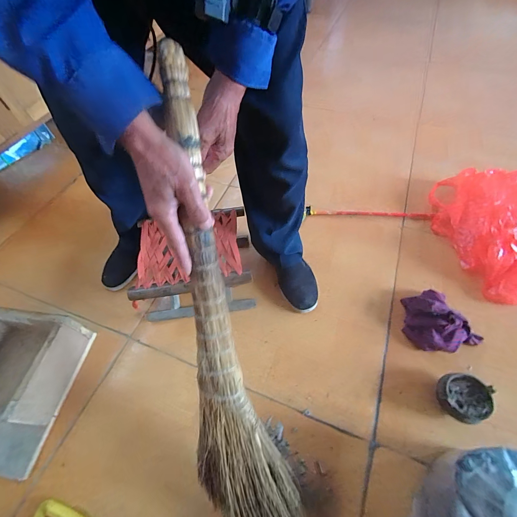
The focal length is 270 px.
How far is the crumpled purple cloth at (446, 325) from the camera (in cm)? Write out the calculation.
Edge pixels: (404, 297), (455, 352)
Physical size: about 18.0 cm
Size in pixels = sqrt((455 - 404)^2 + (352 - 297)^2) = 75 px
Depth = focal length * physical size / size in pixels = 270 * 18.0 / 75 = 64.8 cm
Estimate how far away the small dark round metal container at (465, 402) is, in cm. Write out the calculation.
Edge pixels: (435, 392), (495, 392)
Physical size: about 12.3 cm
Size in pixels = 495 - 435 = 60 px
Depth = focal length * physical size / size in pixels = 270 * 12.3 / 60 = 55.4 cm
